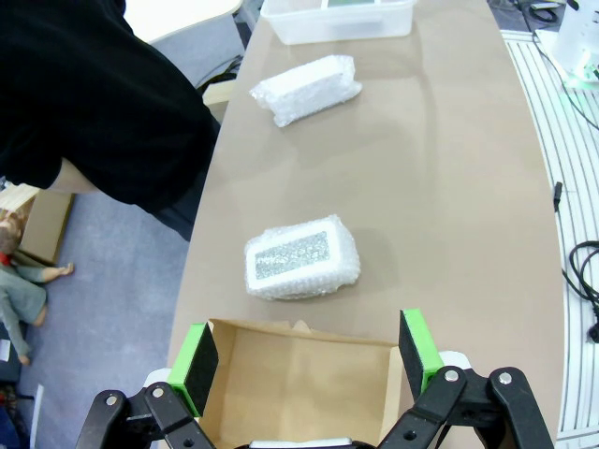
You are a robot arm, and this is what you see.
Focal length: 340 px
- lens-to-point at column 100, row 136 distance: 542 mm.
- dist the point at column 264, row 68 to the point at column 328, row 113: 221 mm.
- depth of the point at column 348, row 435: 391 mm.
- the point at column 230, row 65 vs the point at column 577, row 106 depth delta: 1497 mm.
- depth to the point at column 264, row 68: 693 mm.
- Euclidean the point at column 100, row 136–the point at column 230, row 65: 1814 mm.
